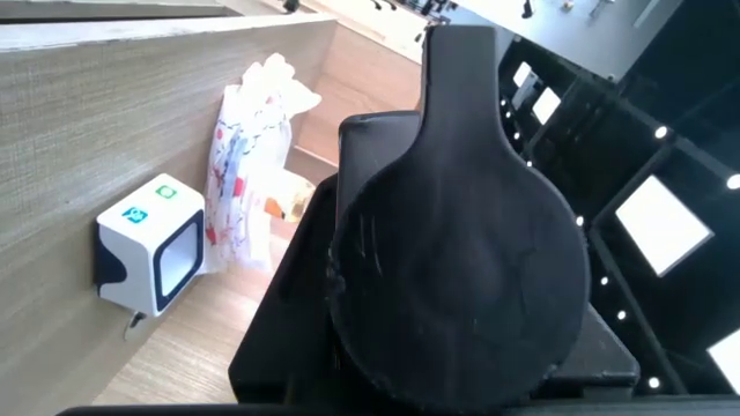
**distance camera the spot at pixel (109,261)
Use centimetres. A rough figure will do.**
Roughly 36 centimetres from the viewpoint.

**What's the camera's distance to the scanner located at (152,242), in centimetres? A rough figure will do.**
Looks like 35 centimetres.

**Between the spot at pixel (95,59) and the spot at pixel (239,318), which is further from where the shot was taken?**
The spot at pixel (239,318), it's more distant.

**What's the depth to the spot at pixel (117,314), in centimetres? A rough figure will do.**
Its depth is about 47 centimetres.

